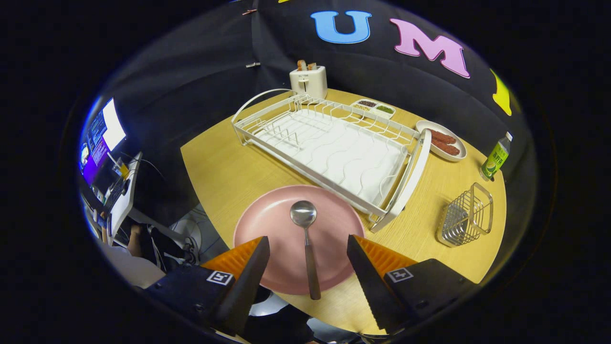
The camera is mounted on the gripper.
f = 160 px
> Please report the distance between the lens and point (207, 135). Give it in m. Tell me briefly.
Maybe 0.477 meters.
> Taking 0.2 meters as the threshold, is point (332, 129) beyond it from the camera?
Yes.
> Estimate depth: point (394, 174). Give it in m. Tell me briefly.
That's 0.290 meters.
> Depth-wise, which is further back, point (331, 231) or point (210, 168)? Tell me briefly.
Point (210, 168) is farther.
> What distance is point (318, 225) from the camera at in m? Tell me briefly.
About 0.239 meters from the camera.
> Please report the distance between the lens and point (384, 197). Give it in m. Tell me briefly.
That's 0.260 meters.
